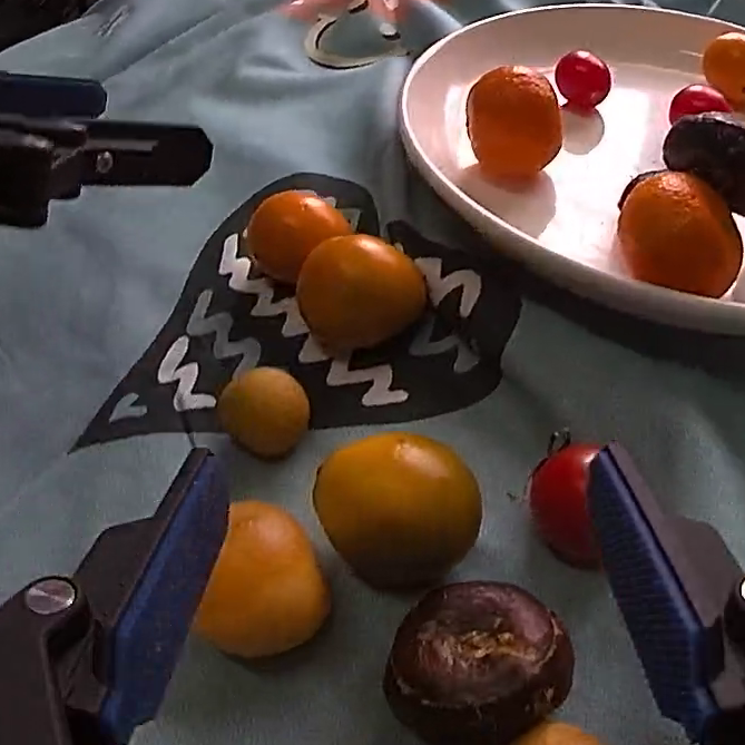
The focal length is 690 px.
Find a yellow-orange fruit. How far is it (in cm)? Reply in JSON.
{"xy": [399, 507], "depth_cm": 15.1}
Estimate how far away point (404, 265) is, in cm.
22.3
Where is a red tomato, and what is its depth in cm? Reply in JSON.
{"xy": [565, 502], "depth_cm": 16.1}
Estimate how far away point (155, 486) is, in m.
0.19
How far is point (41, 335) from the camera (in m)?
0.24
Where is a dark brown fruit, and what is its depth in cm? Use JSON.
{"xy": [478, 660], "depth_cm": 12.8}
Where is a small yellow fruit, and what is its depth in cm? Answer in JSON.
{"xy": [265, 412], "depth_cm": 19.2}
